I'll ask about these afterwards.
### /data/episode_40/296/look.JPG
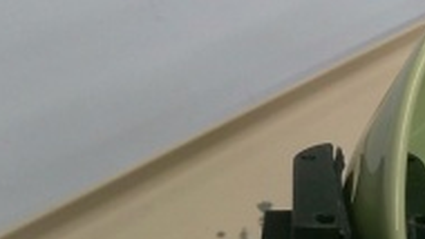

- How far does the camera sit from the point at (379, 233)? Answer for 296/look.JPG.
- ~7.2 cm.
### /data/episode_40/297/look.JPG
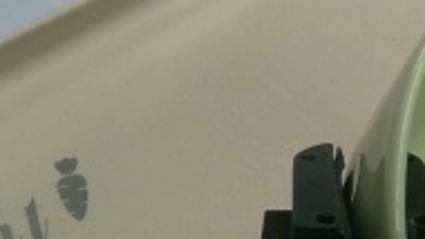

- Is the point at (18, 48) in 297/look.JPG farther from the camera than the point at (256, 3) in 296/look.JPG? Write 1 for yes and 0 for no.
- 0
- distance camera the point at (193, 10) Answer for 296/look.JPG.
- ~26.8 cm.
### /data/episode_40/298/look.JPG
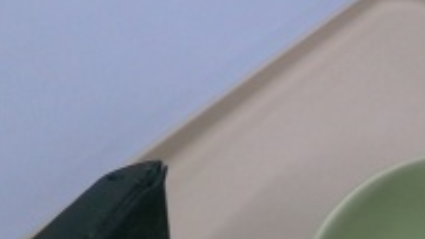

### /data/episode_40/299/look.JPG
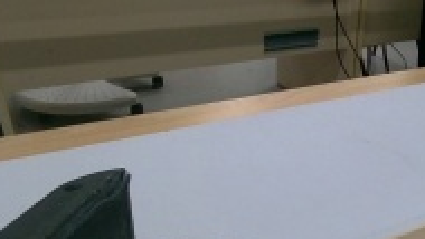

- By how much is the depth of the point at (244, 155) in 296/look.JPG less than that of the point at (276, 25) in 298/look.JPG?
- 5.8 cm.
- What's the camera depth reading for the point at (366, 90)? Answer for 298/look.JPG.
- ~24.3 cm.
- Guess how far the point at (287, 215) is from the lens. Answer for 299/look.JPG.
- ~31.3 cm.
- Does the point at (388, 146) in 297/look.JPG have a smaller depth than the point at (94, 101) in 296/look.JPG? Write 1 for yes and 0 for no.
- 1
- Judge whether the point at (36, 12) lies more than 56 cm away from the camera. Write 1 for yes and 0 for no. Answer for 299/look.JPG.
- 1
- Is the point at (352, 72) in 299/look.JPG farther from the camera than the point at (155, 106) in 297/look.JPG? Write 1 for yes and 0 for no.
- 1
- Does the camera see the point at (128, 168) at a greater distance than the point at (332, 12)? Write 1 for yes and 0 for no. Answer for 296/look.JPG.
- 0
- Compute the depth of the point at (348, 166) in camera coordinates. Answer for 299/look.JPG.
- ~36.9 cm.
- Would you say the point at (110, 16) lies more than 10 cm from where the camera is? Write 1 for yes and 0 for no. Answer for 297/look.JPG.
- 1
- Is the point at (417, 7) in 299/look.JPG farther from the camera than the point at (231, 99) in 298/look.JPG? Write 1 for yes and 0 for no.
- 1
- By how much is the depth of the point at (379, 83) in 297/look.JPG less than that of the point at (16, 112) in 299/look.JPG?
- 131.5 cm.
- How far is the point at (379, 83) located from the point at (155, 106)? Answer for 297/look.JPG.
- ~8.6 cm.
